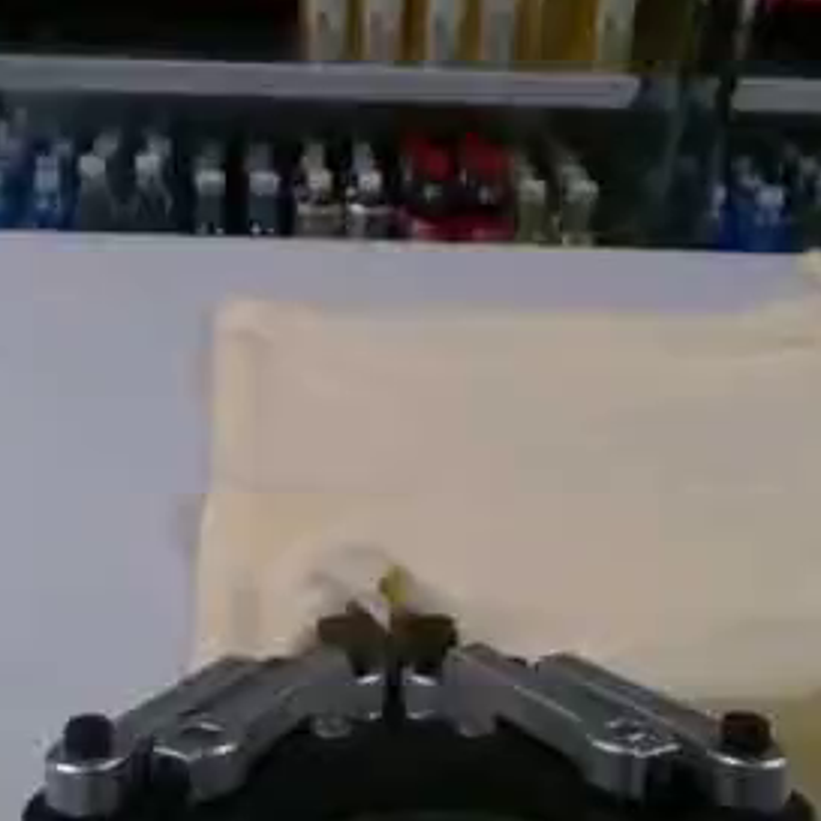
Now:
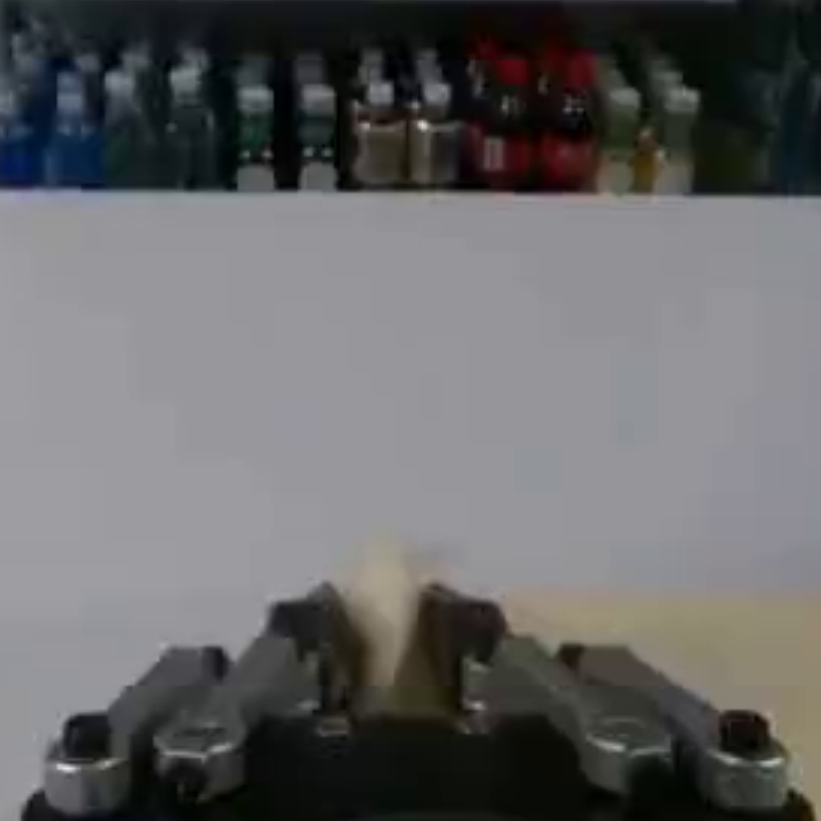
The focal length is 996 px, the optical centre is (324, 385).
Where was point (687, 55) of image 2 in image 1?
[587, 153]
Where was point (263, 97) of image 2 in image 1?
[216, 180]
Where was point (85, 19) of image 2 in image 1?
[63, 112]
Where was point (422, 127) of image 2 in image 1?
[356, 210]
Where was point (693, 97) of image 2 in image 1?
[592, 189]
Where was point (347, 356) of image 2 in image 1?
[234, 339]
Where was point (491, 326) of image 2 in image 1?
[340, 324]
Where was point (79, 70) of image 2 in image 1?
[56, 153]
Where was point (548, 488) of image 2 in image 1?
[356, 416]
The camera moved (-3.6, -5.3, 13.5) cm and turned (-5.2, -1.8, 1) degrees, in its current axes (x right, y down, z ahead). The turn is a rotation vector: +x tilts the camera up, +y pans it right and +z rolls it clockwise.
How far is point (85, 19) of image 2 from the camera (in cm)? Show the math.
In image 1: (63, 112)
Lens distortion: small
Without the rotation = (63, 112) rotated by (5.2, 1.8, -1) degrees = (83, 19)
Shift in x = 83 - 85 = -2 px, too small to triangulate
Depth by eye ≈ 128.3 cm
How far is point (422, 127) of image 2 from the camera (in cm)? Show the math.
In image 1: (356, 210)
Lens distortion: small
Without the rotation = (356, 210) rotated by (5.2, 1.8, -1) degrees = (384, 114)
Shift in x = 384 - 422 = -38 px
Pixels from centre = 384 - 324 = 60 px
Depth = (focal length × move right - pixels from centre × move ahead) / shift = (996 × (-3.6) - 60 × 13.5) / (-38) = (-3585.6 - 810) / (-38) = -4395.6 / (-38) = 115.7 cm
